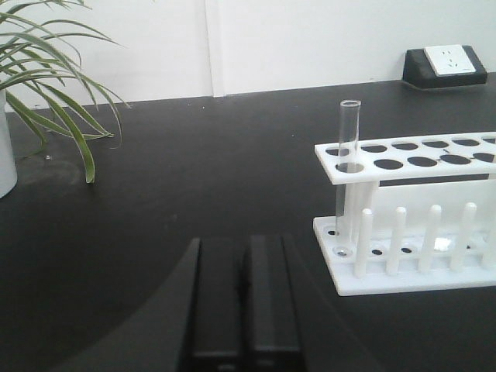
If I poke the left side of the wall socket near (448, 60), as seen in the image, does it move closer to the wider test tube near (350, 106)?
no
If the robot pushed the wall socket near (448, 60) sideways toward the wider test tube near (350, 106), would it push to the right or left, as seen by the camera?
left
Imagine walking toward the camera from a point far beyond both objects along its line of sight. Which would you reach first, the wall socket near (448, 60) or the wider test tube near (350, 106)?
the wall socket
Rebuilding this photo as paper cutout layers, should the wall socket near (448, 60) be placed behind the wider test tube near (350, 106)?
yes
